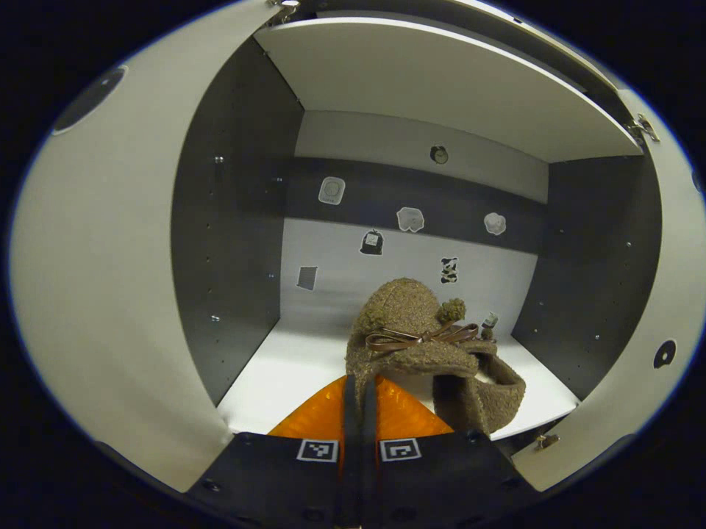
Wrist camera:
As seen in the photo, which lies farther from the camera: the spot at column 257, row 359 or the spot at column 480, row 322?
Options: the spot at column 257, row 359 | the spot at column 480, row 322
the spot at column 480, row 322
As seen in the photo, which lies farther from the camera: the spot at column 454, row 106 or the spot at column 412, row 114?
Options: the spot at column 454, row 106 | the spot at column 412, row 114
the spot at column 412, row 114
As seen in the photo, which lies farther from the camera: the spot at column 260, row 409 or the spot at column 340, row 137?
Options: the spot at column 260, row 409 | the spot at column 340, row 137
the spot at column 340, row 137
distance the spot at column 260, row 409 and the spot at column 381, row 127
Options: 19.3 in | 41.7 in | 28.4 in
19.3 in
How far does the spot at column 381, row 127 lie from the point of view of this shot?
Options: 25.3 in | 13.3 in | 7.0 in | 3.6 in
13.3 in
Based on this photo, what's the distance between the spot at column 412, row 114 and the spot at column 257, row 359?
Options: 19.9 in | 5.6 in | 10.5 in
19.9 in
